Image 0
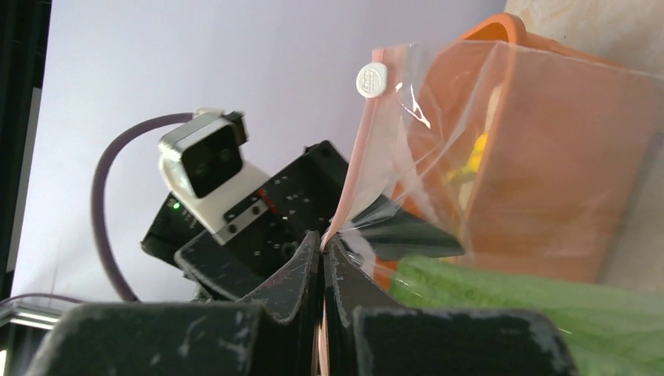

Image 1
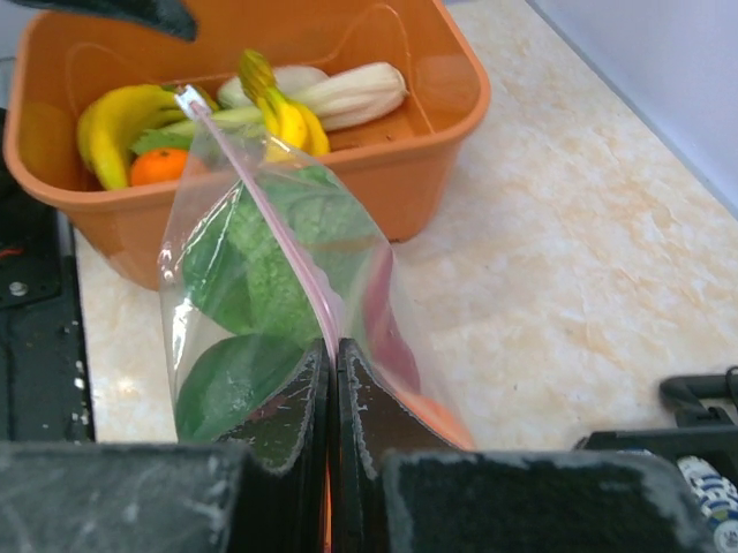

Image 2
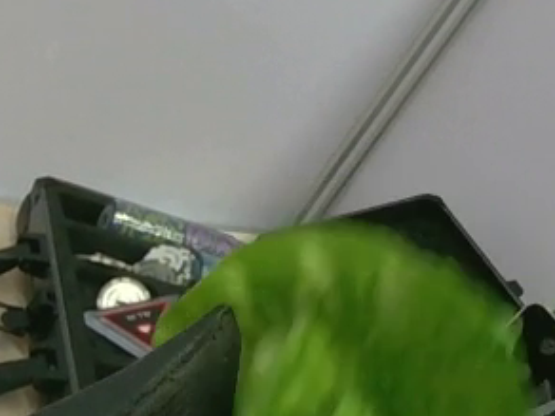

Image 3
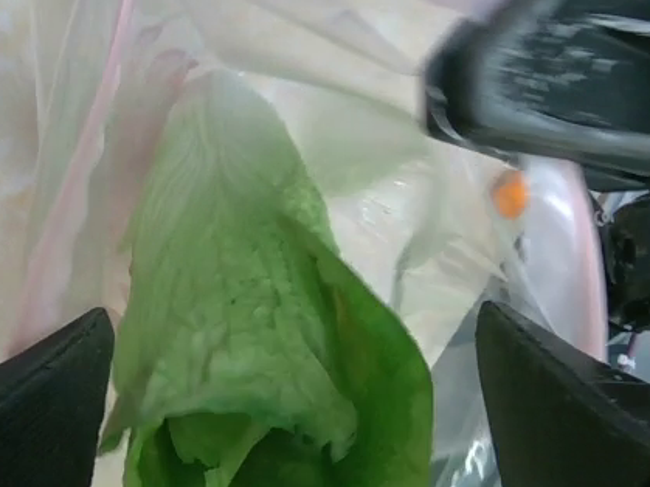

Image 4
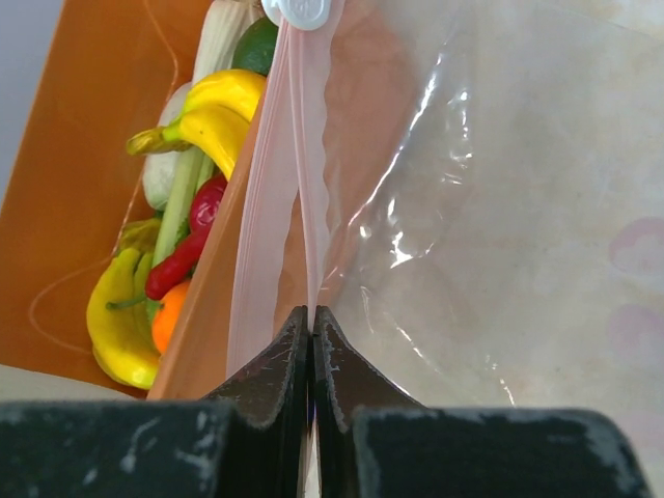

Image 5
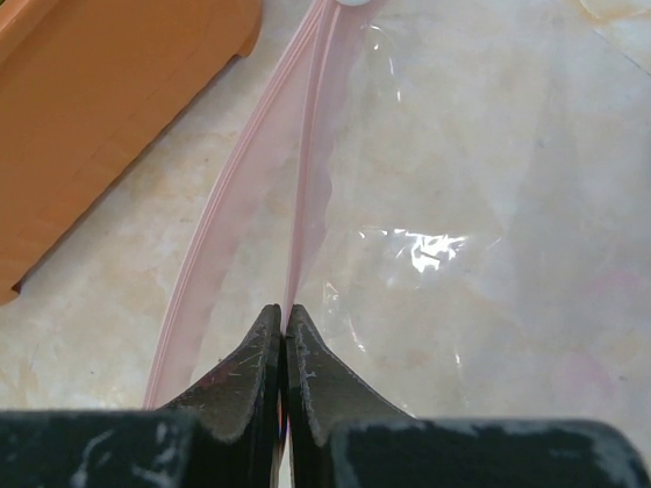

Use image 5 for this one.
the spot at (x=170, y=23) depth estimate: 0.268 meters.
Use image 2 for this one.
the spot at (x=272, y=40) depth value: 0.856 meters.
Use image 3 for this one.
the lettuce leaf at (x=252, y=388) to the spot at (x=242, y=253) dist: 0.043 meters.
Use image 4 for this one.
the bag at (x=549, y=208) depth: 0.288 meters.
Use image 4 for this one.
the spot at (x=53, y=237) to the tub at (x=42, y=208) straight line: 0.031 meters.
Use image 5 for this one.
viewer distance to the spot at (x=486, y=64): 0.329 meters.
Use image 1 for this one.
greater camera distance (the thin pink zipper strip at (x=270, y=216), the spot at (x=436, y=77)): The spot at (x=436, y=77).
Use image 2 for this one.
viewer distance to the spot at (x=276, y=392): 0.134 meters.
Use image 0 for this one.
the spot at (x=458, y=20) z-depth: 0.736 meters.
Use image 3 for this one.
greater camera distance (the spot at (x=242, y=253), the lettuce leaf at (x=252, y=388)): The spot at (x=242, y=253).
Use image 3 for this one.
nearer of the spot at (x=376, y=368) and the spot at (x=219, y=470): The spot at (x=219, y=470).
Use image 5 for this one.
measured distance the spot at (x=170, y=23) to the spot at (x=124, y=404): 0.240 meters.
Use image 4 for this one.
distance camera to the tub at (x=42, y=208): 0.419 meters.
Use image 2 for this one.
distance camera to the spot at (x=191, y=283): 0.713 meters.
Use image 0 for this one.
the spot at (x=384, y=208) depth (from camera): 0.200 meters.
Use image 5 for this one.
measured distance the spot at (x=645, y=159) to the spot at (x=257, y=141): 0.239 meters.
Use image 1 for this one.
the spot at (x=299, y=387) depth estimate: 0.103 meters.
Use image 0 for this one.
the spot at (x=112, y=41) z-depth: 0.728 meters.
